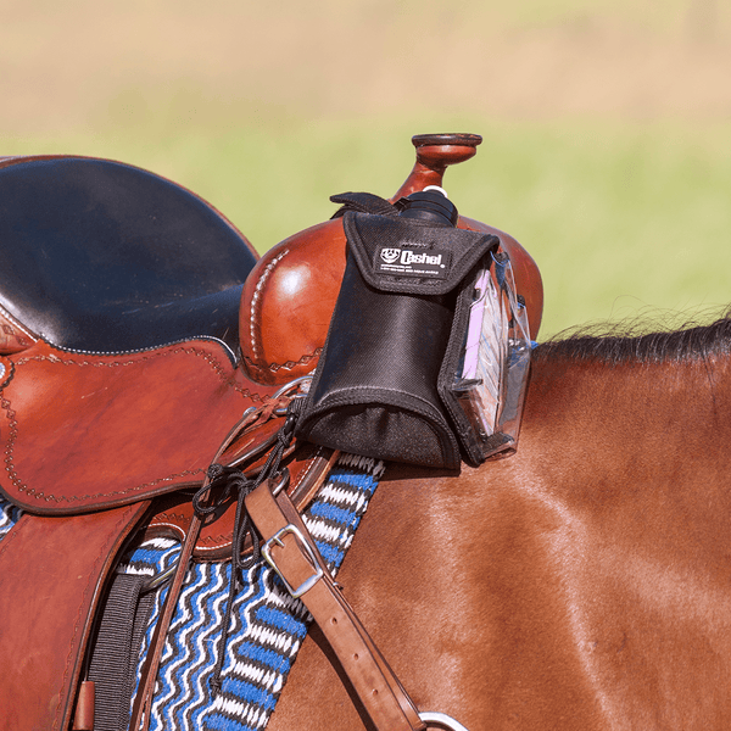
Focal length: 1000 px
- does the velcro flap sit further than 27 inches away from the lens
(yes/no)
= yes
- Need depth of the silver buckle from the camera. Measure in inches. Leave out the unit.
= 36.3
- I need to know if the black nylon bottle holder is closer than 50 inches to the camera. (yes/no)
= yes
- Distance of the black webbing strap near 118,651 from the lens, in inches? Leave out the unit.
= 38.9
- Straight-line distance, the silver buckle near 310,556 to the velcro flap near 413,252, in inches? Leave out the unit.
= 11.7
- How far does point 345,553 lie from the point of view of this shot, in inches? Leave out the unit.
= 38.1
